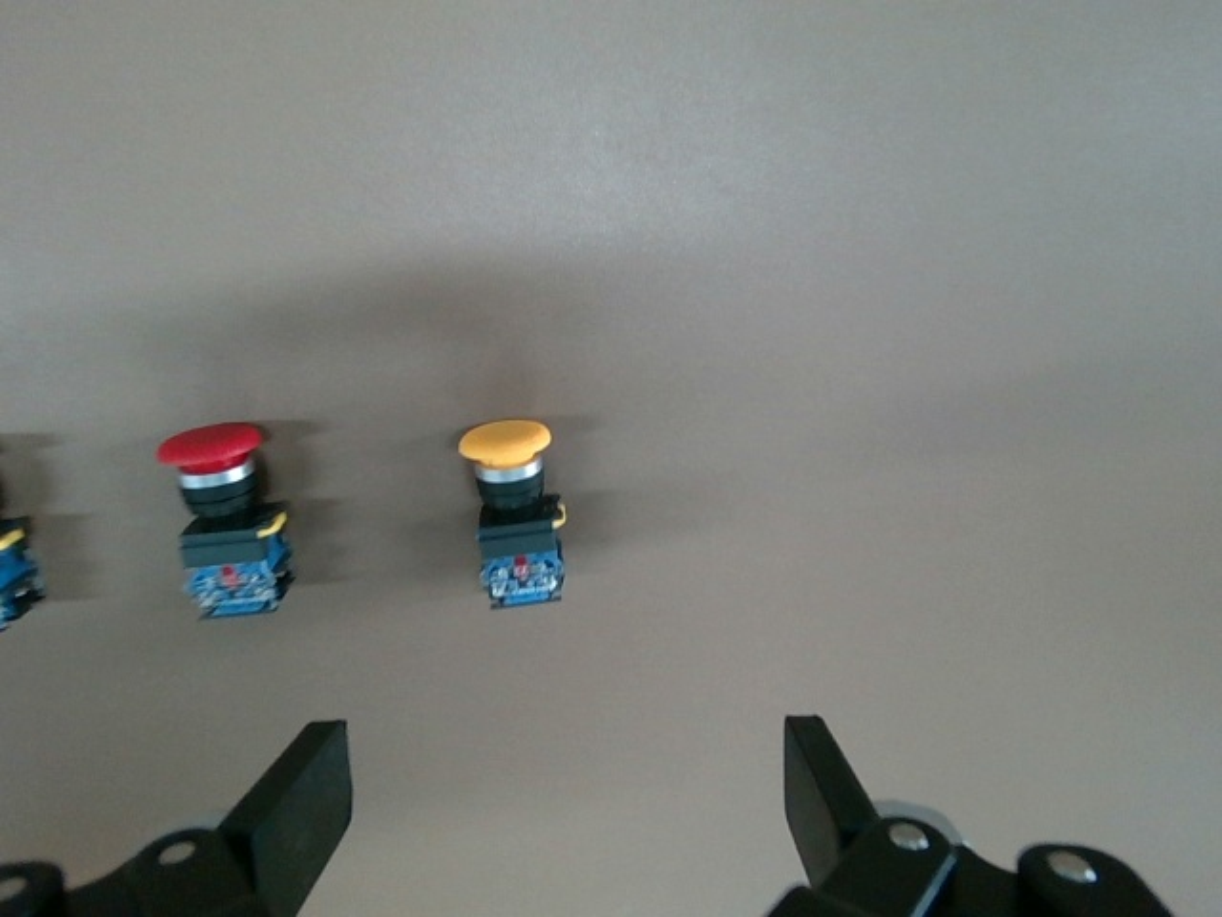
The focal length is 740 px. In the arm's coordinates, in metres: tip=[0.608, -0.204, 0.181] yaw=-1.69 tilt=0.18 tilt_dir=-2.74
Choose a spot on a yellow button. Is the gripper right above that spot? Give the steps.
Yellow button: pixel (512, 507)
Spot straight below the gripper: (549, 481)
Error right in the image ≈ -0.017 m
Error up in the image ≈ -0.003 m
Image right, in the arm's axes = (cos(yaw), sin(yaw)) = (cos(-1.69), sin(-1.69)) = (-0.119, -0.993)
Image up, in the arm's axes = (-sin(yaw), cos(yaw)) = (0.993, -0.119)
Move = error right × image right + error up × image up = -0.017 × (-0.119, -0.993) + (-0.003) × (0.993, -0.119) = (-0.001, 0.017) m
New position = tip + move = (0.608, -0.204) + (-0.001, 0.017) = (0.607, -0.187) m
Distance to move = √((-0.001)² + 0.017²) = 0.017 m
Lined up (within 0.02 m)? 0.017 < 0.02, so yes
